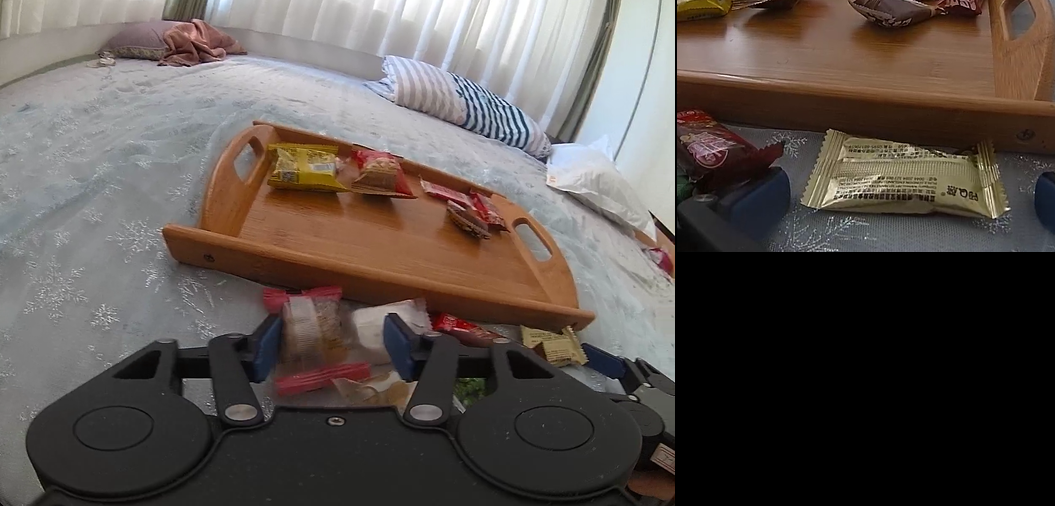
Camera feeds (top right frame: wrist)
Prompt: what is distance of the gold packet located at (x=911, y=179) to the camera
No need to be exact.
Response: About 142 millimetres.

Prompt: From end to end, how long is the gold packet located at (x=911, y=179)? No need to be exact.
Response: About 75 millimetres.

